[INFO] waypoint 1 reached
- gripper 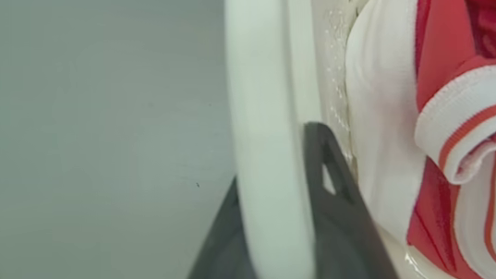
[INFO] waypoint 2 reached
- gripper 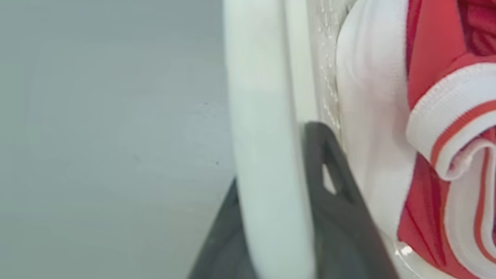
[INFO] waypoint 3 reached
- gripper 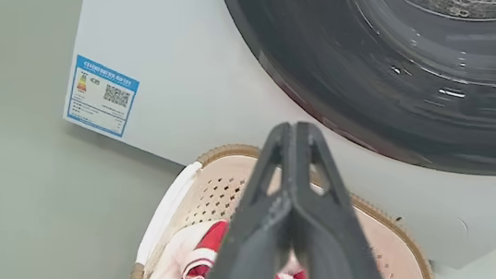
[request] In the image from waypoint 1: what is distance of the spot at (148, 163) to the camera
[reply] Depth: 21.3 centimeters.
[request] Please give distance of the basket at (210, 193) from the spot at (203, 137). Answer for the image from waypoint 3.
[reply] It's about 6.8 centimeters.
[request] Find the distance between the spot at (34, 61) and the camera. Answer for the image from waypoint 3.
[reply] Close to 64.3 centimeters.
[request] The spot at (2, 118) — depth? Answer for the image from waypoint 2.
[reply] Roughly 28.8 centimeters.
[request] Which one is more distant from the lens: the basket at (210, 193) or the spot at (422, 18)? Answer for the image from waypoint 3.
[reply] The basket at (210, 193) is further away.
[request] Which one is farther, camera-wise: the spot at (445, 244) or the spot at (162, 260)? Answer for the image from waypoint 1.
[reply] The spot at (162, 260), by depth.
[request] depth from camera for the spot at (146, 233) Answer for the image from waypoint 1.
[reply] 21.2 centimeters or so.
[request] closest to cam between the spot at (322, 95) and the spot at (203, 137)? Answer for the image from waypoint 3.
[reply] I'd say the spot at (322, 95).
